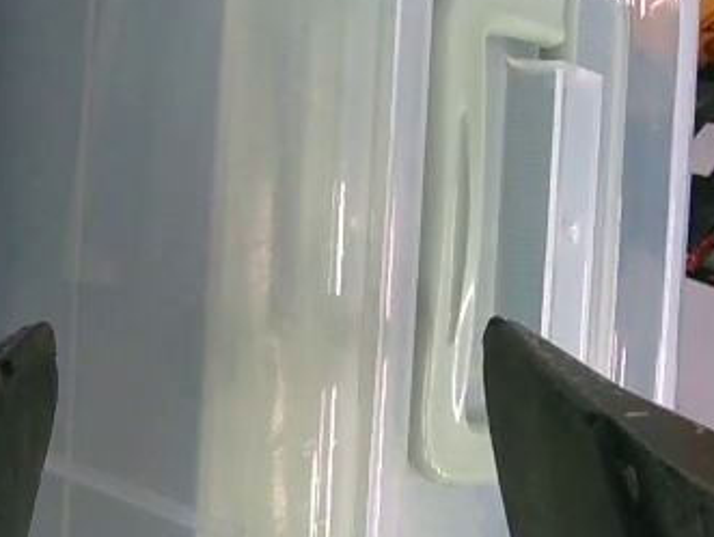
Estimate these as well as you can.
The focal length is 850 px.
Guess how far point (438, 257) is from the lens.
Around 16.8 cm
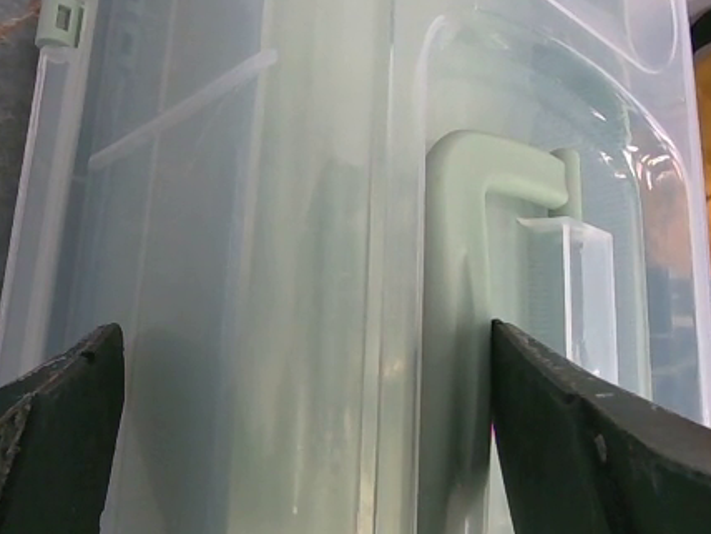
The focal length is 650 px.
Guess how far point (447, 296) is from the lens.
Around 13.8 cm
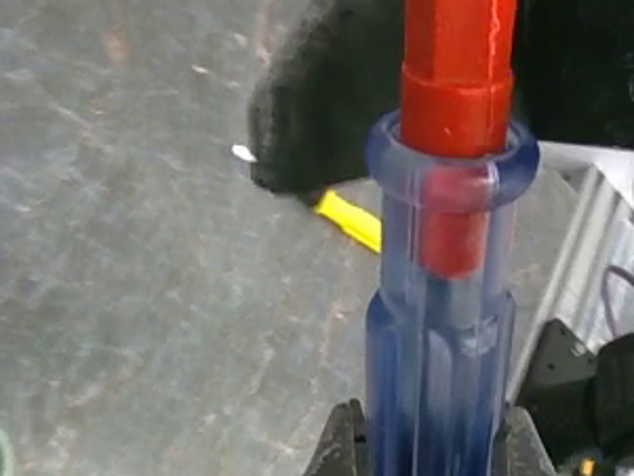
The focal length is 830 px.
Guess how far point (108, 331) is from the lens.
Around 47.3 cm
